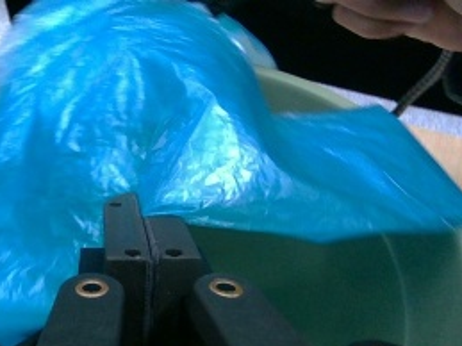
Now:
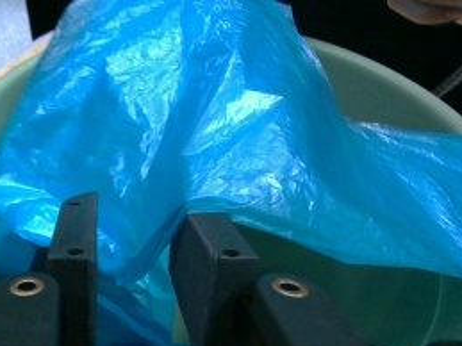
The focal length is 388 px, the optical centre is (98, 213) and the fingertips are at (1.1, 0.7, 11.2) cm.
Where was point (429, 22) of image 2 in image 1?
[375, 36]
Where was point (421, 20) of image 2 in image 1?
[368, 35]
